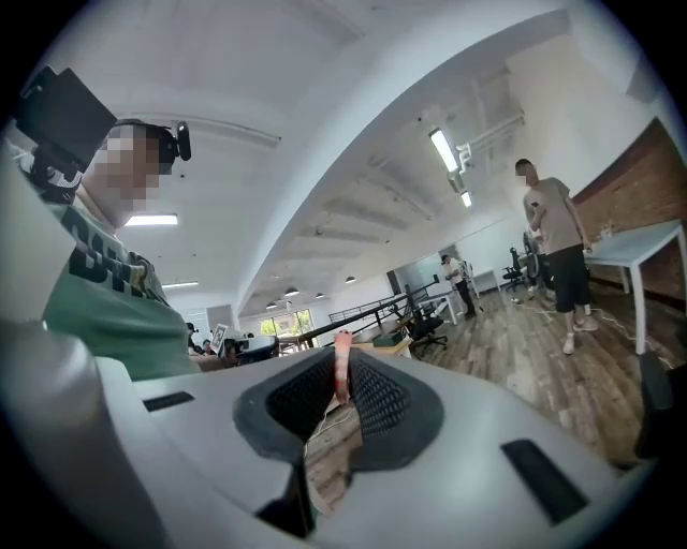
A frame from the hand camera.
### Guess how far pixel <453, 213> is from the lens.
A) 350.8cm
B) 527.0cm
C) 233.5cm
B

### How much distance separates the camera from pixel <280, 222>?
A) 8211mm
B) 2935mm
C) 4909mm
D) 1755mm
D

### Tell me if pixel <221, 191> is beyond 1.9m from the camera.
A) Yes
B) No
A

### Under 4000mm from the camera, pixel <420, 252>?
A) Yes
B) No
B

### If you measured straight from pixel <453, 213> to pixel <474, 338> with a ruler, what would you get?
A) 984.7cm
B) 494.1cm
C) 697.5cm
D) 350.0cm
B

